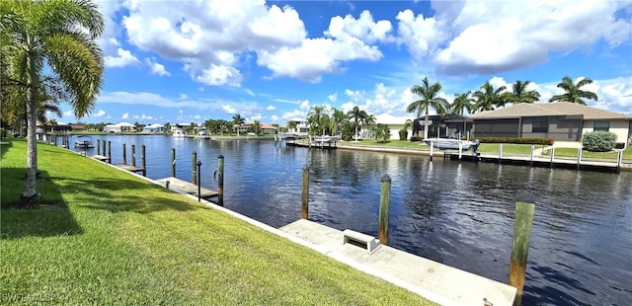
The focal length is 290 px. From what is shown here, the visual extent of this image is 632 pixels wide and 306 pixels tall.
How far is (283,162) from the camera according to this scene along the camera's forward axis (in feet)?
114

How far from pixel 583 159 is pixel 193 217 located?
36400mm

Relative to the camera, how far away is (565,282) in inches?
298

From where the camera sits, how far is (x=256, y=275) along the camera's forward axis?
444 cm

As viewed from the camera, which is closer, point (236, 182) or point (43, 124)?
point (236, 182)

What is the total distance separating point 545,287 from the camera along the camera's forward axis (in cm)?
732

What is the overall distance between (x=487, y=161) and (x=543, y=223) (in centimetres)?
2266

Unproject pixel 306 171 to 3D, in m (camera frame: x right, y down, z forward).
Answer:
(-0.36, 0.70, 11.05)

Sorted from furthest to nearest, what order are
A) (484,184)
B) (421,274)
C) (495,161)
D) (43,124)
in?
(43,124), (495,161), (484,184), (421,274)

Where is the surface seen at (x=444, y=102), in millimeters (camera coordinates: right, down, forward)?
(21191, -8363, 47562)

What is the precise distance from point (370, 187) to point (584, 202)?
1147 centimetres

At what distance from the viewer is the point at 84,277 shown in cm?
363

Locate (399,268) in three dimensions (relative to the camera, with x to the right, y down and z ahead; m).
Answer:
(1.99, 2.77, 6.91)

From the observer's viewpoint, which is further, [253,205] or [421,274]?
[253,205]

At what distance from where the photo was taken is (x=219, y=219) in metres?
8.02

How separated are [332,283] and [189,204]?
21.7ft

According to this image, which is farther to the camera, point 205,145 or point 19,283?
point 205,145

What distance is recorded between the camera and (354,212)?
542 inches

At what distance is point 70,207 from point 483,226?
1354cm

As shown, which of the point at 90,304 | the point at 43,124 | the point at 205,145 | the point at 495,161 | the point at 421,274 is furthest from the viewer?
the point at 205,145

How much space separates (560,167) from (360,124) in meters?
45.1

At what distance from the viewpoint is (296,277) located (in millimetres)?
4660

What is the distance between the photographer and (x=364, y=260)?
7.36m
